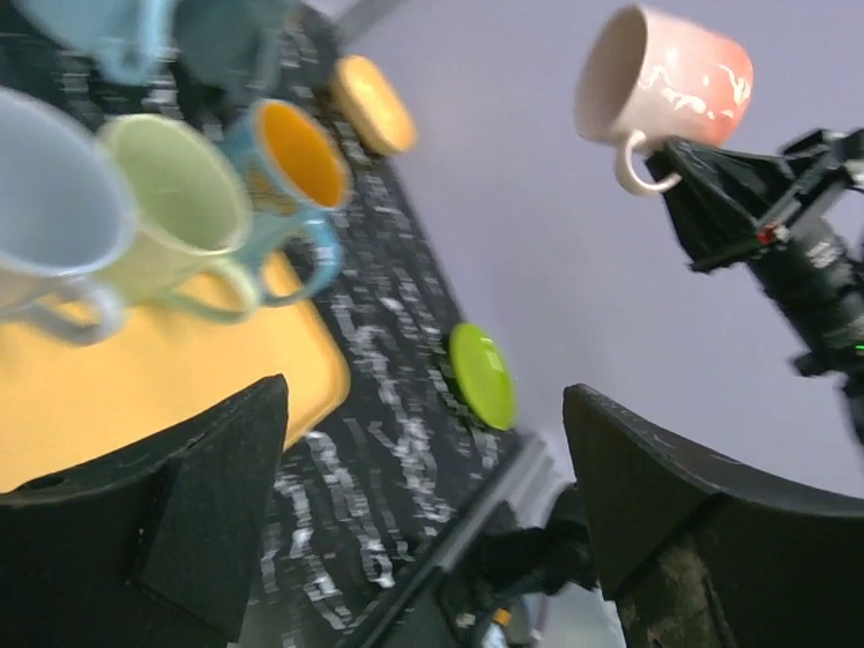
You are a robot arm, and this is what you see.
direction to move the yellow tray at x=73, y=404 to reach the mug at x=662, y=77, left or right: right
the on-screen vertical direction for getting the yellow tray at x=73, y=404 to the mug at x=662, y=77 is up
